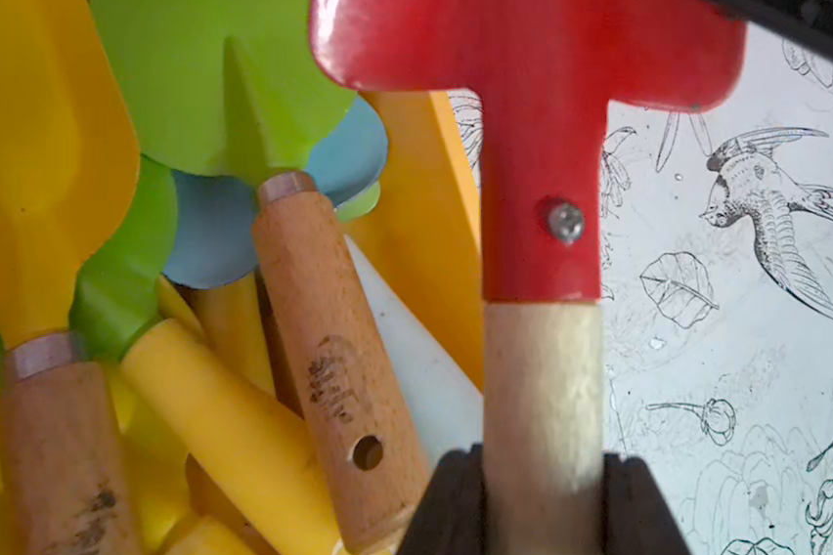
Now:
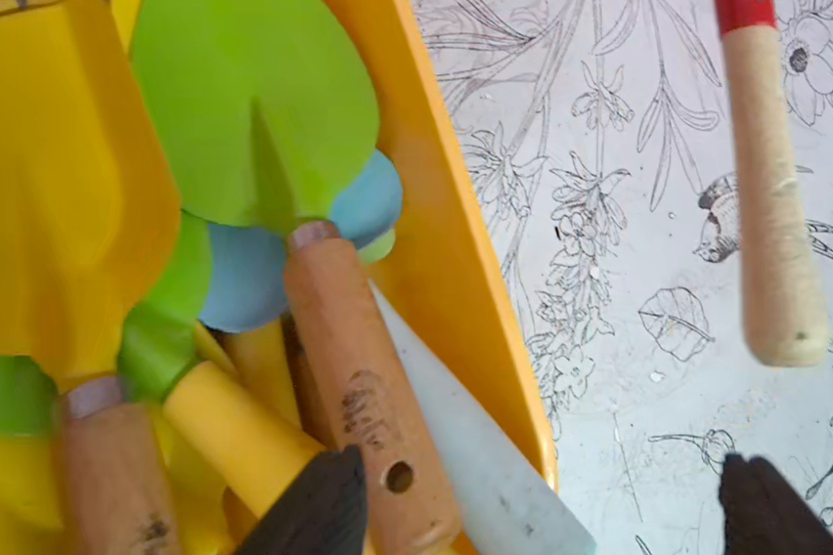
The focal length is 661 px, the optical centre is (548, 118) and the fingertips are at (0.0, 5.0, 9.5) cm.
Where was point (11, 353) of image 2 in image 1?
out of view
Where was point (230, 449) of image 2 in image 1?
[192, 414]
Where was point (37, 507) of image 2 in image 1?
out of view
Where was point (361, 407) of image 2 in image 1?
[329, 376]
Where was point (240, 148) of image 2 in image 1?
[210, 90]
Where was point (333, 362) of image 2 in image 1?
[301, 325]
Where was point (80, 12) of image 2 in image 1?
out of view
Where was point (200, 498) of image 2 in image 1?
[161, 465]
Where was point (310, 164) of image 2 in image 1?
[286, 111]
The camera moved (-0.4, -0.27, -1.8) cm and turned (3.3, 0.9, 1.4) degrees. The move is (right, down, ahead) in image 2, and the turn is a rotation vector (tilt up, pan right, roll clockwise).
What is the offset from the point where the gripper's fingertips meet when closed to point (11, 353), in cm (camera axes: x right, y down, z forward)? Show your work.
In image 1: out of view, so can't triangulate
Estimated depth ≈ 16.9 cm
Right of the camera ≈ -13.7 cm
Down from the camera ≈ 5.7 cm
From the fingertips = (right, down, depth) − fingertips = (-13.7, 5.7, 16.9) − (0.0, 5.0, 9.5) = (-13.7, 0.7, 7.4) cm
Is that point where the fingertips would close? no
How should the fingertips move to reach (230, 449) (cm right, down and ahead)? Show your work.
In image 1: (192, 414)
Lens distortion: small
Without the rotation = (192, 414) rotated by (-3.3, -0.9, -1.4) degrees = (176, 473)
Parallax in x = 176 − 230 = -54 px
Pixels from centre = 176 − 548 = -372 px
Depth = (focal length × move right − pixels from centre × move ahead) ÷ parallax = (661 × (-0.4) − (-372) × (-1.8)) ÷ (-54) = (-264.4 − 669.6) ÷ (-54) = -934 ÷ (-54) = 17.3 cm
Right of the camera ≈ -8.3 cm
Down from the camera ≈ 8.2 cm
From the fingertips = (right, down, depth) − fingertips = (-8.3, 8.2, 17.3) − (0.0, 5.0, 9.5) = (-8.3, 3.2, 7.8) cm
Is that point where the fingertips would close? no
